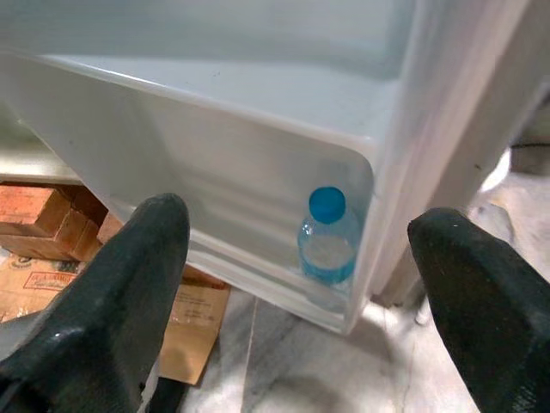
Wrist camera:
I need to know which is nearer the camera, the spot at pixel (91, 174) or the spot at pixel (436, 371). Answer: spot at pixel (91, 174)
In terms of distance to the camera, which is greater: the spot at pixel (152, 210) or the spot at pixel (201, 398)? Answer: spot at pixel (201, 398)
In this picture, how far from the camera is the spot at pixel (53, 148), in millimetres? Leave out the unit. Answer: 376
How far is the spot at pixel (203, 252) from where the picture was taken, in millimetres? Leave out the unit. Answer: 435
Distance of the spot at pixel (125, 201) from camera < 280 millimeters? (Y/N) Answer: N
How far off is the spot at pixel (91, 174) from the spot at pixel (203, 252), in millimetres? Leave out the unit. Answer: 165
